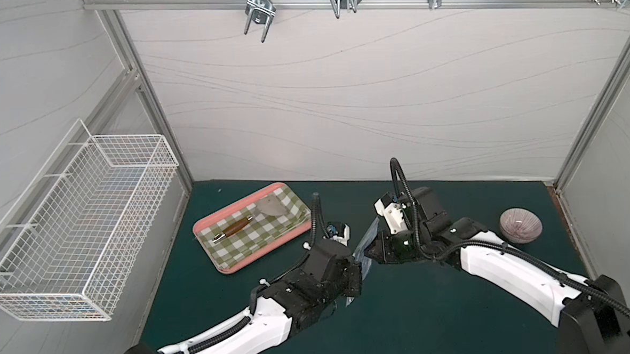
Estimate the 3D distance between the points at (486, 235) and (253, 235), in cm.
69.4
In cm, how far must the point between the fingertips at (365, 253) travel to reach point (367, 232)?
4.9
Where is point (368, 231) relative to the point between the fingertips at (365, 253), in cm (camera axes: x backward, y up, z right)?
-1.4, 4.9, 0.9
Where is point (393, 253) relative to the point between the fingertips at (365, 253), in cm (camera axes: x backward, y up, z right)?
9.4, 0.8, 5.5
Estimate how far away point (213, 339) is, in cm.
48.3
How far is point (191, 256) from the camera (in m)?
1.062
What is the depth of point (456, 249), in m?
0.612
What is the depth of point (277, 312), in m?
0.569
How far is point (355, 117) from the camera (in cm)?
110.4
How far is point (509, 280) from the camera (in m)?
0.562
